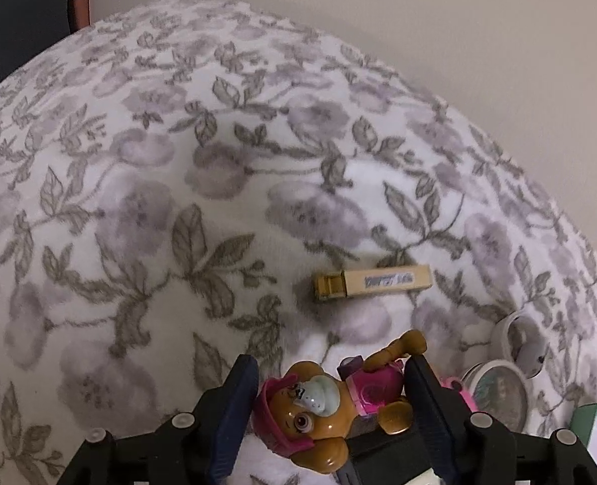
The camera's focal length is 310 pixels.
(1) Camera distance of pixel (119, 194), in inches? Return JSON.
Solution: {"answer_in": 8.1}
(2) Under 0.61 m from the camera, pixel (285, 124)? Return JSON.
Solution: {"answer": true}
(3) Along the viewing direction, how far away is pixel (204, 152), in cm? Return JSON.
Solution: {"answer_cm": 24.1}
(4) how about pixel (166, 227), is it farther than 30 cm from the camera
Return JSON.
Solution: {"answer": false}
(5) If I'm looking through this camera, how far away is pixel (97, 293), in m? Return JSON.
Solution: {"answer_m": 0.172}
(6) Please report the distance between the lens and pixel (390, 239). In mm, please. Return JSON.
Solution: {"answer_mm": 231}
